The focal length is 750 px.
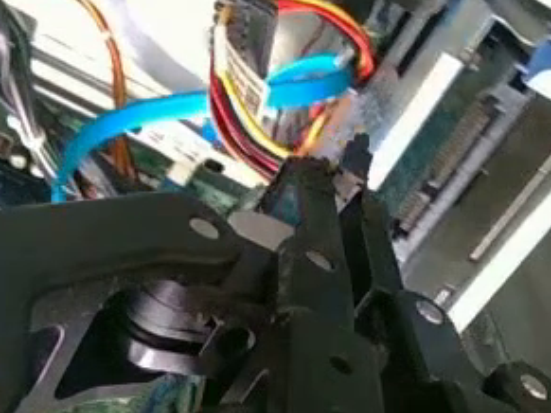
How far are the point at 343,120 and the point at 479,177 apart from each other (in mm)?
65

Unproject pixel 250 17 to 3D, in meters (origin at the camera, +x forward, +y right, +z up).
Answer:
(0.189, -0.006, 0.046)

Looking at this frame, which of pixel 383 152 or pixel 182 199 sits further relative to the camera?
pixel 383 152

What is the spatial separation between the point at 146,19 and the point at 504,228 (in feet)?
0.621

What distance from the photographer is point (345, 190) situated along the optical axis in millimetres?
155

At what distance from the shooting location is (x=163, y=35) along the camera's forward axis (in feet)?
1.041

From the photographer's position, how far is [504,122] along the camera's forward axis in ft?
0.555

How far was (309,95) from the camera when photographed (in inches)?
8.70

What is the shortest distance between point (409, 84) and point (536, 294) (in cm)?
12.8

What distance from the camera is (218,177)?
1.086 feet

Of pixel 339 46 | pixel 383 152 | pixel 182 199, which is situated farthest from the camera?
pixel 339 46

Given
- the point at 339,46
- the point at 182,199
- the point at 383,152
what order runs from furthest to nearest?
the point at 339,46 → the point at 383,152 → the point at 182,199

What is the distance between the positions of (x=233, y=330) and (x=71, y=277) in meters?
0.028

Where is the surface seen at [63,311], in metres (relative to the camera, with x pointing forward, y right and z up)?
(0.091, -0.026, -0.013)

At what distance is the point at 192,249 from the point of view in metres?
0.111

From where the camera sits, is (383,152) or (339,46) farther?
(339,46)

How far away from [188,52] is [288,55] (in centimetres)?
4.2

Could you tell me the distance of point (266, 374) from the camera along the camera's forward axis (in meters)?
0.090

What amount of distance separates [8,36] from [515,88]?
152 millimetres

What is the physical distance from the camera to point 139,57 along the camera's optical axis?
0.321m

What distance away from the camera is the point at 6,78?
0.786 feet

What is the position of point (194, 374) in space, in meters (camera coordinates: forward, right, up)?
(0.109, -0.012, -0.025)
